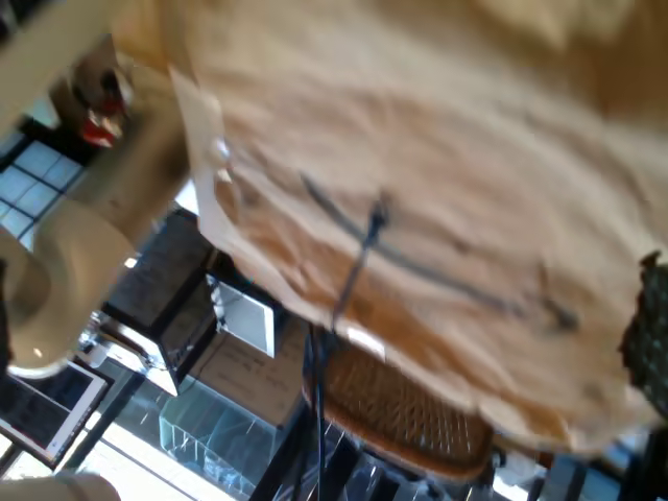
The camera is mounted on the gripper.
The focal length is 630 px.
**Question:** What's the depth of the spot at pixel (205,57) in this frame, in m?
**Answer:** Somewhere near 0.486 meters.

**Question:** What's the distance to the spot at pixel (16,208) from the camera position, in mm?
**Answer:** Approximately 2623 millimeters.

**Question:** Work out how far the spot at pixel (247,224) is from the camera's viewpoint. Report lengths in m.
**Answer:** That's 0.684 meters.

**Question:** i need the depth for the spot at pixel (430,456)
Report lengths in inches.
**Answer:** Looks like 59.1 inches.

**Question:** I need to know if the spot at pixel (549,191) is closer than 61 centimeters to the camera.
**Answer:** Yep

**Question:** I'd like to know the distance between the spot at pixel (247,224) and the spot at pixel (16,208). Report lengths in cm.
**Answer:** Just about 228.5 centimeters.

